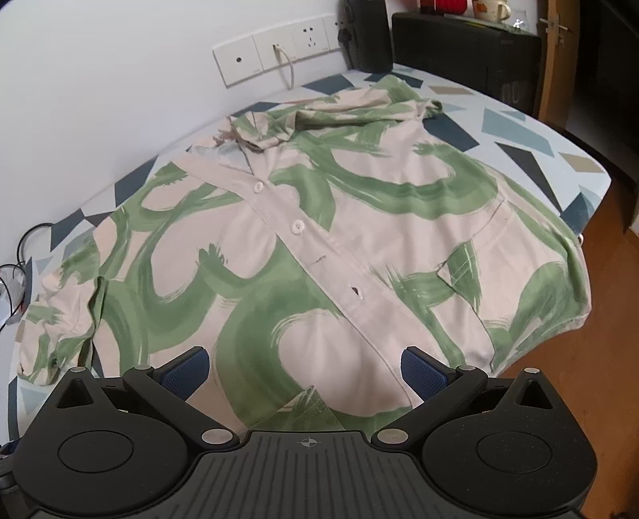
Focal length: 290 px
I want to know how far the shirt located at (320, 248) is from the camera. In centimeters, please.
26.1 centimeters.
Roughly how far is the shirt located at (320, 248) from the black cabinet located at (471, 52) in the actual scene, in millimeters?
528 millimeters.
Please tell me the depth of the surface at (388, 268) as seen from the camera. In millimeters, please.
236 millimeters.
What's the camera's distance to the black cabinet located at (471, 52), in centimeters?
39.1 centimeters.
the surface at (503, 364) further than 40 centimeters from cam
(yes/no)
No.
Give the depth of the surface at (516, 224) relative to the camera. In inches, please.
9.3 inches.
